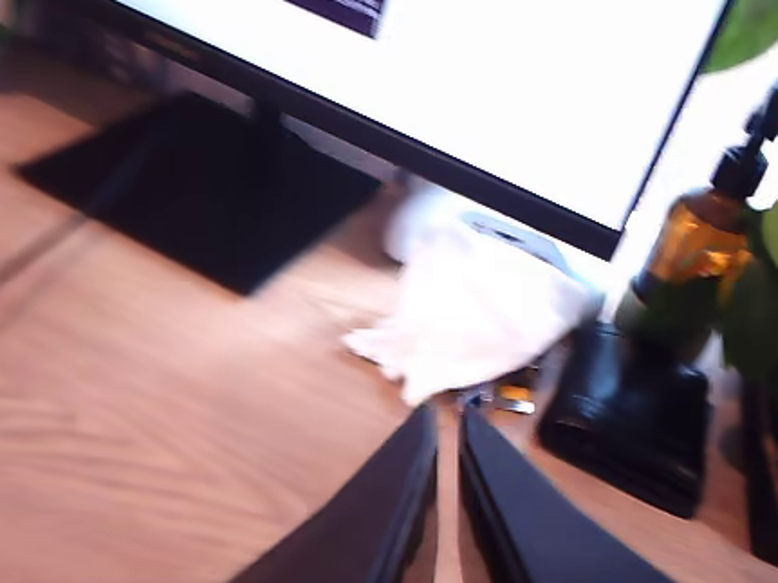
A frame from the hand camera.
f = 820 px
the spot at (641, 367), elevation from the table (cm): 2.3
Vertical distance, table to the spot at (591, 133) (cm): 16.5
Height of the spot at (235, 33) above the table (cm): 13.6
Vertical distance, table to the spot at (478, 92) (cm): 16.1
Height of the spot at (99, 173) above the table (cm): 0.0
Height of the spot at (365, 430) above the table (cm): 0.0
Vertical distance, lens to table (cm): 33.0
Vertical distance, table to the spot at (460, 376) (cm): 1.6
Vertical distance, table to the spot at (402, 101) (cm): 14.0
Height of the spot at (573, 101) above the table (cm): 17.6
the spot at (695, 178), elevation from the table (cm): 10.9
